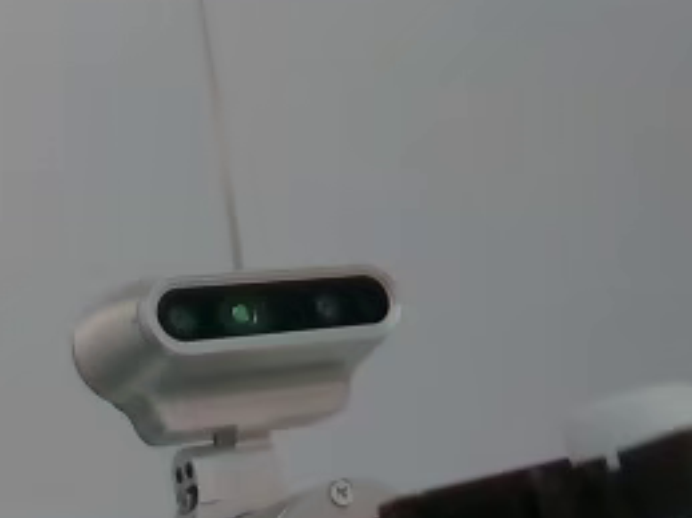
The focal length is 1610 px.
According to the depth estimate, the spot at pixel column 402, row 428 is 917 mm from the camera.
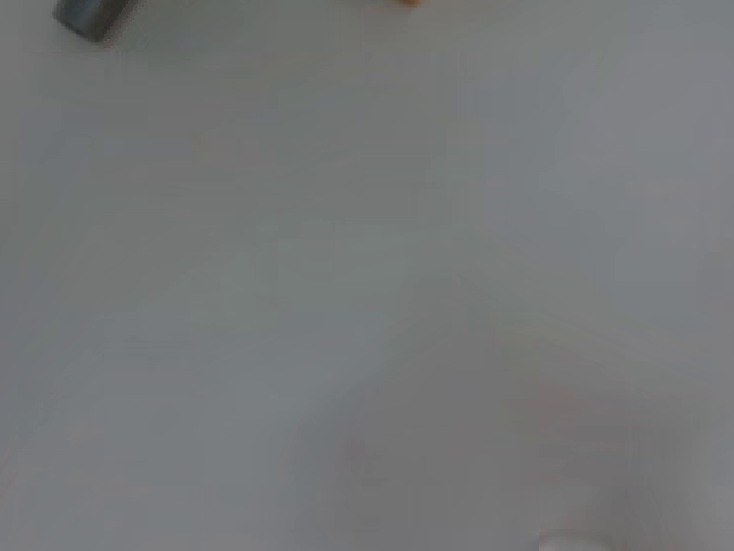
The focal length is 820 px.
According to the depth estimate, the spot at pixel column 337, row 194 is 194 mm from the camera.
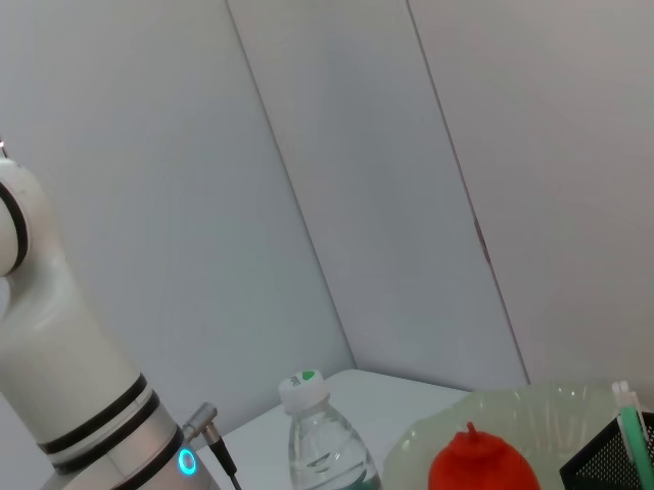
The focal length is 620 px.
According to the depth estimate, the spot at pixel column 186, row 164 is 903 mm from the camera.
